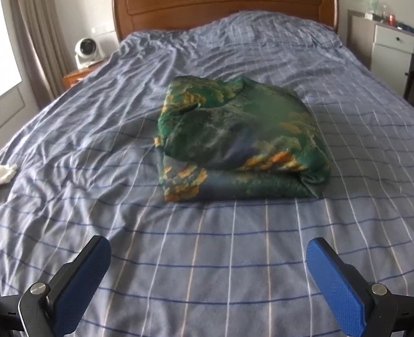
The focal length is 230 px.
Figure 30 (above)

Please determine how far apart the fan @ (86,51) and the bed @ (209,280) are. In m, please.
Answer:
2.262 m
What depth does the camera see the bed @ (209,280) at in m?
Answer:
0.228 m
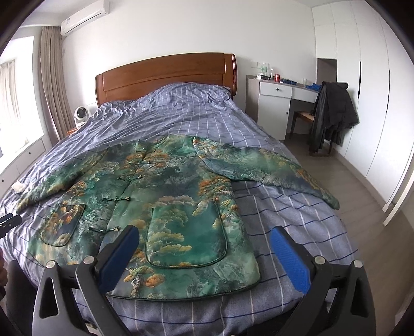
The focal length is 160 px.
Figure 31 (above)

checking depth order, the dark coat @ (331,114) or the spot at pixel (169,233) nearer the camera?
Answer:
The spot at pixel (169,233)
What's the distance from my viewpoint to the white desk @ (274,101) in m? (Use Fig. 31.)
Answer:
1.528 m
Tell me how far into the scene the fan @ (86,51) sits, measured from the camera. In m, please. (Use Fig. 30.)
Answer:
1.781 m
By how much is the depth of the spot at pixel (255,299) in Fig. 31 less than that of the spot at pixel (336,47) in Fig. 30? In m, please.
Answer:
0.895 m
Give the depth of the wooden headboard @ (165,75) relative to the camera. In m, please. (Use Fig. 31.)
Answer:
1.589 m
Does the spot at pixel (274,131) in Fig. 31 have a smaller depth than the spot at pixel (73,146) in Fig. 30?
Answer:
Nope
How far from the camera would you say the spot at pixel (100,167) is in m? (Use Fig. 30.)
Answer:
0.404 m
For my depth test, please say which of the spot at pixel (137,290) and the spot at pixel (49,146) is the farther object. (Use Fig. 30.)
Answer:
The spot at pixel (49,146)
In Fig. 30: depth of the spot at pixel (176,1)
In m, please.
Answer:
1.463 m
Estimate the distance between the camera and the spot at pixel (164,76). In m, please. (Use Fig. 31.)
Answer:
1.596 m
